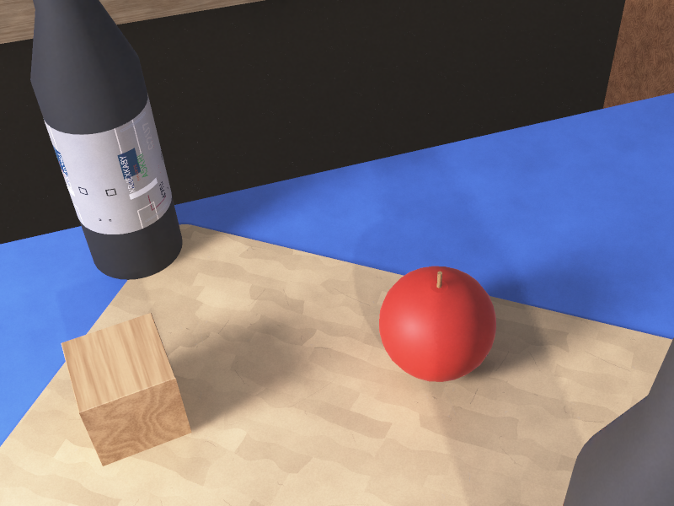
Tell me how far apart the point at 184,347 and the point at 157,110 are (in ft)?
6.084

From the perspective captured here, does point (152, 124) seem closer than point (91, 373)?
No

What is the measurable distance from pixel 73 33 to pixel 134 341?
16.2cm

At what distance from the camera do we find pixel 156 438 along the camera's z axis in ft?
1.465

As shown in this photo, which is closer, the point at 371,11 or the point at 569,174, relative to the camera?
the point at 569,174

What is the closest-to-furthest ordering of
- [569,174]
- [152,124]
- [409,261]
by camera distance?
[152,124], [409,261], [569,174]

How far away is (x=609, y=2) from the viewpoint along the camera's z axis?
100.86 inches

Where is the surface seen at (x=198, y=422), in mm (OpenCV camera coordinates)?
(-76, 93, 460)

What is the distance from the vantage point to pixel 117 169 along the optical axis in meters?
0.482

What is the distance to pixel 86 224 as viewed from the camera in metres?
0.518

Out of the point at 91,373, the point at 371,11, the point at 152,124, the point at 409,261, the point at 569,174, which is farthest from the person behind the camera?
the point at 371,11

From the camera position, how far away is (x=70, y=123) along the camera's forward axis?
458 mm

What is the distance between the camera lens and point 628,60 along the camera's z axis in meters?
1.511

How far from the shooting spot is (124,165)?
1.583 feet

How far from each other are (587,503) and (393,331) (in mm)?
195

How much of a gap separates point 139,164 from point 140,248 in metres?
0.061

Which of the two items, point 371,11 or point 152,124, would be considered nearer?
point 152,124

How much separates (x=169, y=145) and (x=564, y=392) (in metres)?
1.800

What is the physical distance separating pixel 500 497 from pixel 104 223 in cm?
27.7

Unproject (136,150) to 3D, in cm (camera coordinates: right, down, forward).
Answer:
(-11.5, -5.9, 48.2)

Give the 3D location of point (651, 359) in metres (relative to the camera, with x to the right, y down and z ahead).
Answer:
(0.179, 0.061, 0.477)

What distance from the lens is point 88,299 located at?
53.5 cm

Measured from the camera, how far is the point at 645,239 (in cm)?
55.0
